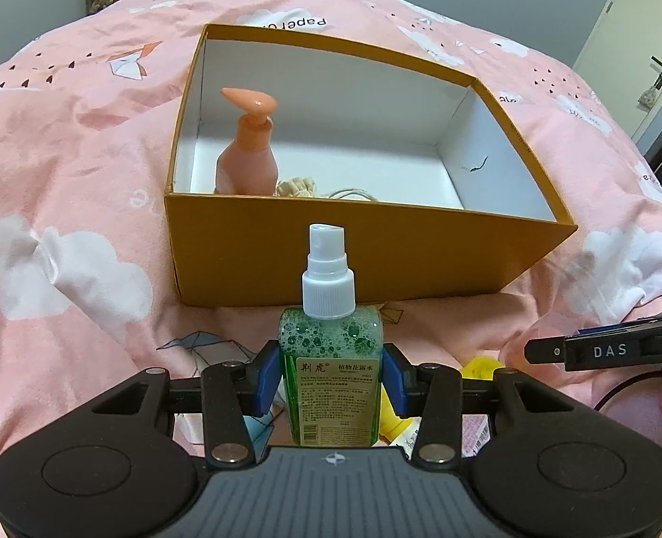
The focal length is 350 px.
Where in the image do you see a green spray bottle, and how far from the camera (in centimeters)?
(332, 367), 12.7 centimeters

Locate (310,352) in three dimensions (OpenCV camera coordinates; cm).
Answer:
(-0.7, 3.1, 12.6)

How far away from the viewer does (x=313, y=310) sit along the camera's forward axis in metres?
0.129

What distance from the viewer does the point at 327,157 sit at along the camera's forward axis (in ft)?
1.167

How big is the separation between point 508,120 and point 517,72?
0.776 metres

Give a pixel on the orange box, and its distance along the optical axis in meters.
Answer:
(357, 253), 0.212 meters

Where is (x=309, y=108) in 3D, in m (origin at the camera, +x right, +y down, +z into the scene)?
(-0.024, -0.173, 0.351)

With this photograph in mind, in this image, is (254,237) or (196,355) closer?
(254,237)

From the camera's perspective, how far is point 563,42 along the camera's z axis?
176.4 cm

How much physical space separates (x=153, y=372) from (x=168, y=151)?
0.242 m

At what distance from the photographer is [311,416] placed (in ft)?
0.433

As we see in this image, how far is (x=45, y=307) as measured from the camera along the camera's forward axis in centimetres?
14.6

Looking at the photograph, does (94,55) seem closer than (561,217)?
No

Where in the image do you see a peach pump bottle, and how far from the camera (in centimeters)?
(248, 150), 24.3 centimeters

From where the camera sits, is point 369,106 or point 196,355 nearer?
point 196,355

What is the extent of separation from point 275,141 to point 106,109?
192 millimetres

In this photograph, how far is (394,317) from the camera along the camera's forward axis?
0.927 feet

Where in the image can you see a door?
(654,46)

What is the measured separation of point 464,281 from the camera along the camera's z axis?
0.280 metres

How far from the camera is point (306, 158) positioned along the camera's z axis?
347 millimetres

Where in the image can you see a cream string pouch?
(298, 186)

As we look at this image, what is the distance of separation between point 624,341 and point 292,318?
0.614 ft
